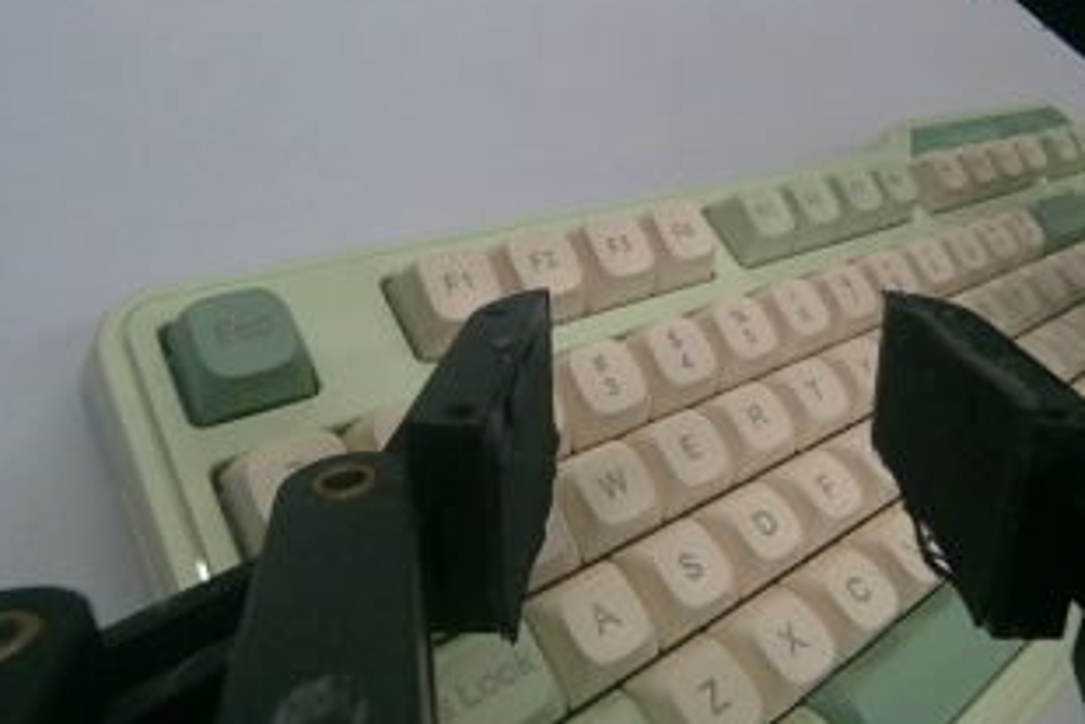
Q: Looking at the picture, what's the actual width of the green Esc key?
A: 0.020 m
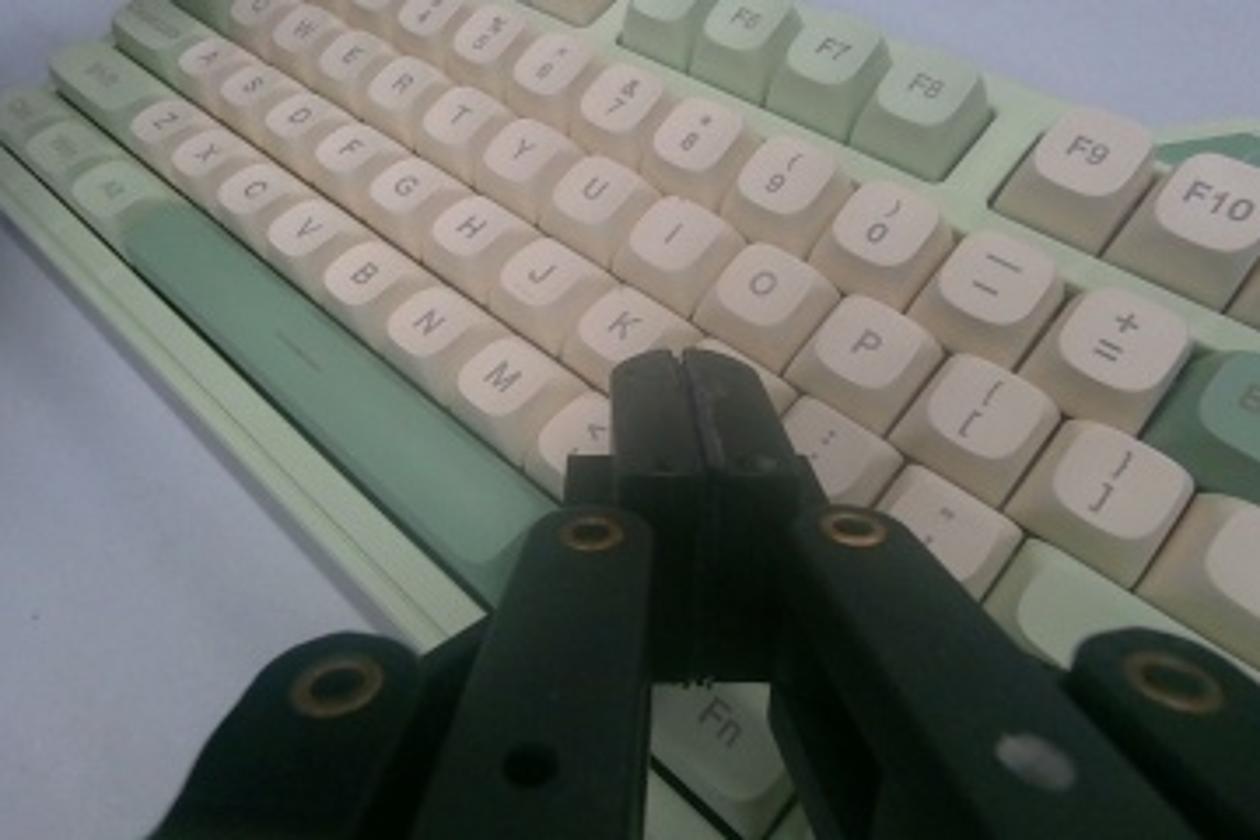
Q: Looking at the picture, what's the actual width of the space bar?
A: 0.017 m
